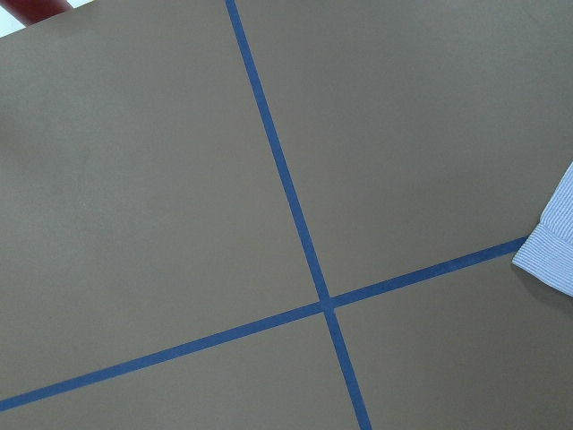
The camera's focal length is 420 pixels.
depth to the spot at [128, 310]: 0.405 metres
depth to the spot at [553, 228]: 0.366 metres
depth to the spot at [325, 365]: 0.375 metres
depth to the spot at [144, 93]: 0.442 metres
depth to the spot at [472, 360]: 0.361 metres
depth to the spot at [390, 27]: 0.421 metres
